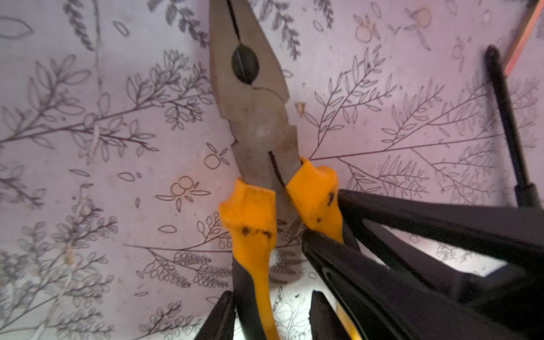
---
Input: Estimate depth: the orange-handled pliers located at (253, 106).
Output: 7.3 cm
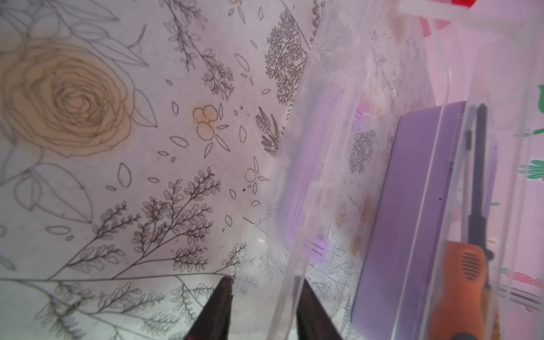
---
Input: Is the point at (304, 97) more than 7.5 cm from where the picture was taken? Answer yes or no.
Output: Yes
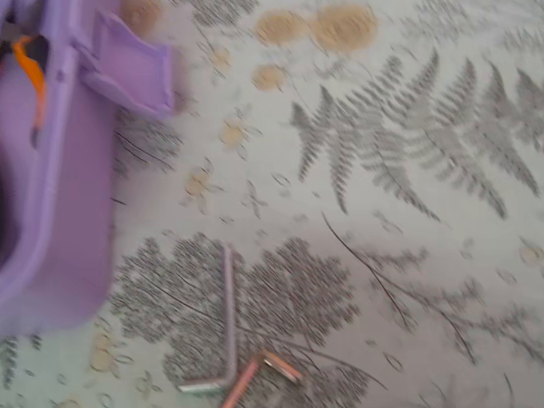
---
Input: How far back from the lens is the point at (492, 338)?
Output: 18.2 cm
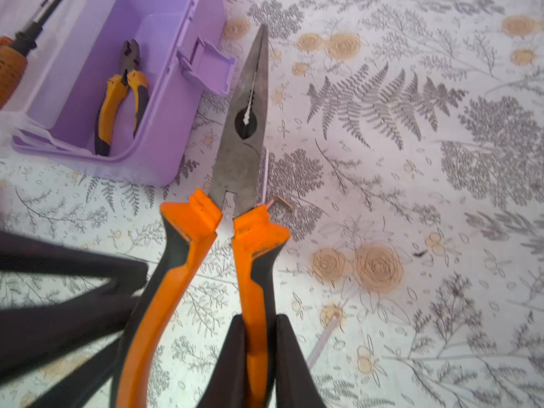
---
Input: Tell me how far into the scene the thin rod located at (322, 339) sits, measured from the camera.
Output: 19.4 cm
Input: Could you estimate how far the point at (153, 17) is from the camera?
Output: 34.1 cm
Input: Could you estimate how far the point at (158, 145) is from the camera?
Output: 20.7 cm
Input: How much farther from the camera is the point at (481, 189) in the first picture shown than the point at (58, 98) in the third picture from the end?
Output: 6.2 cm
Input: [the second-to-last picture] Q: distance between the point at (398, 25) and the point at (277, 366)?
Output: 20.2 cm
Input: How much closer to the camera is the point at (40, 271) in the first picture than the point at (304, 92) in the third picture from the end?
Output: 6.6 cm
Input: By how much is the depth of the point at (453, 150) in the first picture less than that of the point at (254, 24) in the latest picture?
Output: 18.3 cm
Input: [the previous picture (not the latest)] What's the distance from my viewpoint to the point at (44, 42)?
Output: 25.9 cm
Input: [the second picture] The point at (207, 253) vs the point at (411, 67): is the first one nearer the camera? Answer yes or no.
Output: Yes
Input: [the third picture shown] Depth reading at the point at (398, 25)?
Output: 26.3 cm
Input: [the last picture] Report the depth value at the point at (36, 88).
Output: 18.3 cm
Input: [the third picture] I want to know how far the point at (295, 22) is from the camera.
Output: 27.2 cm
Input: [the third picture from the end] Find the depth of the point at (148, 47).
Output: 8.7 cm
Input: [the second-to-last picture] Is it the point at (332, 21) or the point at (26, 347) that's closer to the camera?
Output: The point at (26, 347)
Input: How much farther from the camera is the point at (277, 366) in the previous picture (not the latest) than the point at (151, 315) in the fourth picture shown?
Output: 10.2 cm
